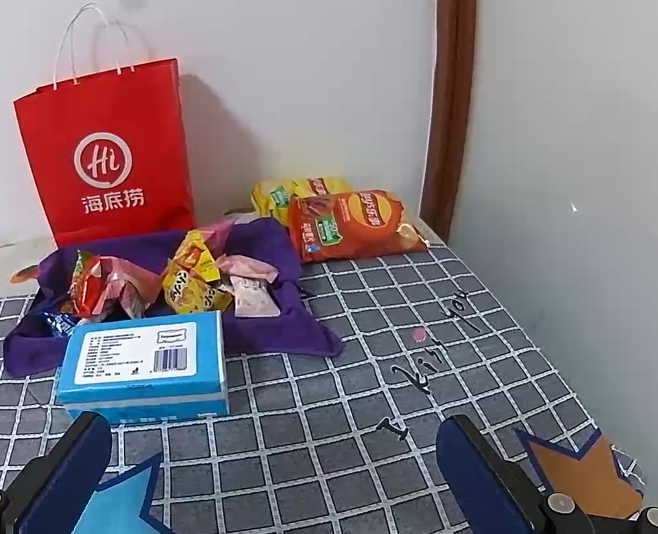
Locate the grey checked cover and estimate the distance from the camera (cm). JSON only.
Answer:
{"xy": [331, 446], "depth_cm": 31.9}

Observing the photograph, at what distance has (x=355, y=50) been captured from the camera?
0.61 m

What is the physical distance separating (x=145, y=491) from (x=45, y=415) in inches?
5.62

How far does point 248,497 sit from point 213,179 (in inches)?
20.81

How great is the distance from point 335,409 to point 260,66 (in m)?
0.52

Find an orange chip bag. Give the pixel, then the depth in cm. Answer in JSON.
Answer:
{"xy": [354, 223], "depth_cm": 55.3}

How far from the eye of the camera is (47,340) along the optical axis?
1.127 ft

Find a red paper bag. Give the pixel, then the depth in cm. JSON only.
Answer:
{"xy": [108, 154], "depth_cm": 46.1}

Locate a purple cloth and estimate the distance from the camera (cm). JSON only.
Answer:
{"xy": [305, 326], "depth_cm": 40.5}

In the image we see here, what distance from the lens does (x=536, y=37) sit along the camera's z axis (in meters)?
0.47

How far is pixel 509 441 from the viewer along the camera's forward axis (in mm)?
323

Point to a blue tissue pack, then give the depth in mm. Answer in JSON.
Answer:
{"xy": [146, 365], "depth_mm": 308}

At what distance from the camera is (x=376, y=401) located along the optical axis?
361 mm

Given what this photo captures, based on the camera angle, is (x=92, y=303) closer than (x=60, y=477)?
No

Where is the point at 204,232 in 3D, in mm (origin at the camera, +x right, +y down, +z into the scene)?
(-150, -44, 469)

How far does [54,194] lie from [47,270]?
0.11m

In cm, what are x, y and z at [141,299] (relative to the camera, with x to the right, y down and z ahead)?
(-21.0, 3.5, 41.5)

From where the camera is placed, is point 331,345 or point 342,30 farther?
point 342,30

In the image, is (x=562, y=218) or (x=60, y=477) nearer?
(x=60, y=477)

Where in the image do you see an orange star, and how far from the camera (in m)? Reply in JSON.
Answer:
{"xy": [584, 477], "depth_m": 0.284}

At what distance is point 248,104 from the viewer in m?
0.61

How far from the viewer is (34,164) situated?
42.9 centimetres

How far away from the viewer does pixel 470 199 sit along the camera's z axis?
72.6 centimetres
